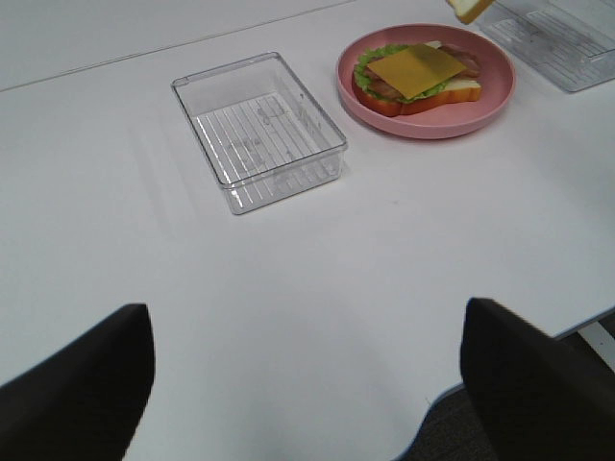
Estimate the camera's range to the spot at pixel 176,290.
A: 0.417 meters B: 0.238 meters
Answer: A: 0.417 meters
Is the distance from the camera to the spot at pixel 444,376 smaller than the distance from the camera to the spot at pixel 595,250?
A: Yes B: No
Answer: A: Yes
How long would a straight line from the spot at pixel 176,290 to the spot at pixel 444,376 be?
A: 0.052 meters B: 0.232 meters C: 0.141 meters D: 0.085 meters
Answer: B: 0.232 meters
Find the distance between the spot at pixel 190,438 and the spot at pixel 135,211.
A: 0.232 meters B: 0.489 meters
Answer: A: 0.232 meters
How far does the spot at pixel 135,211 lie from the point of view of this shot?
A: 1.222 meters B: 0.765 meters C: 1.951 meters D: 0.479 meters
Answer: D: 0.479 meters
